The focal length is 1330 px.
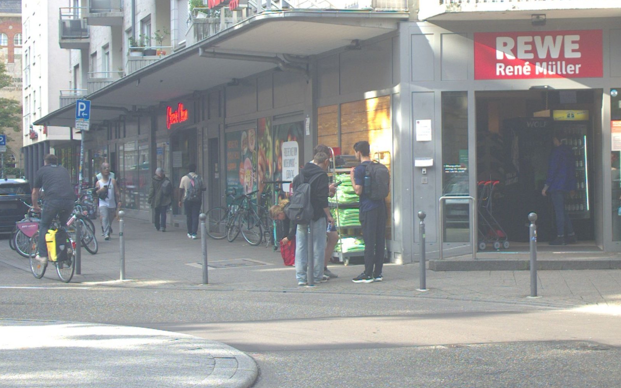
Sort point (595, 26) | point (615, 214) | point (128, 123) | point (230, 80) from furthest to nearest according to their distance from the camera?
point (128, 123) > point (230, 80) > point (615, 214) > point (595, 26)

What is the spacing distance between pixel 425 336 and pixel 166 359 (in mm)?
2805

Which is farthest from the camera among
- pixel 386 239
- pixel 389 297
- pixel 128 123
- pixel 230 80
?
pixel 128 123

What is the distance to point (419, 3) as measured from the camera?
1907 centimetres

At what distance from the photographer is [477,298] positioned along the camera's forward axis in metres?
15.4

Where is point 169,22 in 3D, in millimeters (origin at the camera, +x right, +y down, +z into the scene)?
(-3786, -4567, 35441)

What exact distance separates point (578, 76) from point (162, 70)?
11259mm

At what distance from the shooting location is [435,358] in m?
10.2

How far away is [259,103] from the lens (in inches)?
1094

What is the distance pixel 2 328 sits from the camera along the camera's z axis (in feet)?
39.3

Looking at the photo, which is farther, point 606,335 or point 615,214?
point 615,214

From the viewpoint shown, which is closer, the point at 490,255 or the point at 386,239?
the point at 386,239

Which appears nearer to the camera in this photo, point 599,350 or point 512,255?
point 599,350

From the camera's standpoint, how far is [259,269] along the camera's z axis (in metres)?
19.7

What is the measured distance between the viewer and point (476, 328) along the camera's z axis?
1233cm

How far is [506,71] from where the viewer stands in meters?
18.8

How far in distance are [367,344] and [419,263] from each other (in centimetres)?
798

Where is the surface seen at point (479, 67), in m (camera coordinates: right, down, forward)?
(2.40, -1.80, 18.90)

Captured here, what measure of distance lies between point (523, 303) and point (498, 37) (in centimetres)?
531

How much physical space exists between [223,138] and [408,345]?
67.8ft

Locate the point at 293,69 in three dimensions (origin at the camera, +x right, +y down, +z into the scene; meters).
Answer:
(-0.30, -2.14, 22.91)

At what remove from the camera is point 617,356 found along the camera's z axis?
10.4 meters

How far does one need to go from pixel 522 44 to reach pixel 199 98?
15.4 metres
